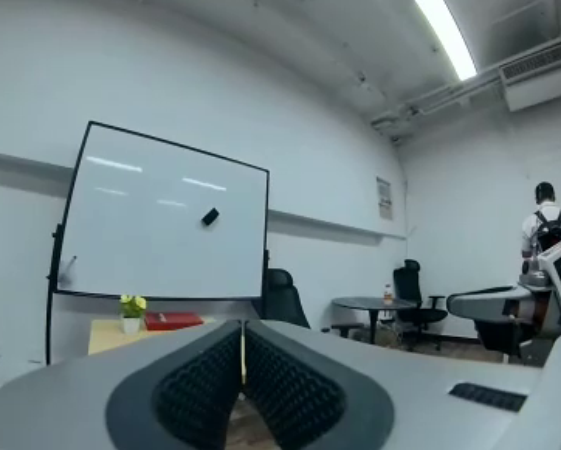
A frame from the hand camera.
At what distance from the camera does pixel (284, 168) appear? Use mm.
2071 millimetres.
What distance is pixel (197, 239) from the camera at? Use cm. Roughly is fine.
132 centimetres.
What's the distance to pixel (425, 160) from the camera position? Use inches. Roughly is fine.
134 inches.
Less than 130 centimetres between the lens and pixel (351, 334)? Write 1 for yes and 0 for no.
0
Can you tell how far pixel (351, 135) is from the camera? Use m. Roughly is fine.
2.89 metres.
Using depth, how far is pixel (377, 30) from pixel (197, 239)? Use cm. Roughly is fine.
270 centimetres.
